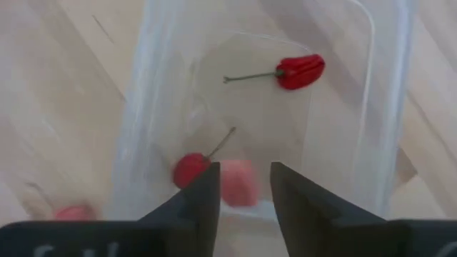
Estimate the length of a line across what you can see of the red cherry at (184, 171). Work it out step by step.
Actual size ≈ 2.5 cm
Opposite edges: (173, 181), (203, 155)
Size in pixels = √((203 - 173)² + (181 - 155)²) = 40 px
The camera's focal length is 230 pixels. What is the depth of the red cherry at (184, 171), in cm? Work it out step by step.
Depth = focal length · actual size / size in pixels = 230 · 2.5 / 40 = 14.4 cm
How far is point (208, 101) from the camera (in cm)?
15.4
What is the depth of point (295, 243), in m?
0.079
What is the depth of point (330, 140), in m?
0.157
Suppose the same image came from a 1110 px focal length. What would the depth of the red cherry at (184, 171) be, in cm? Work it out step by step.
Depth = focal length · actual size / size in pixels = 1110 · 2.5 / 40 = 69.4 cm
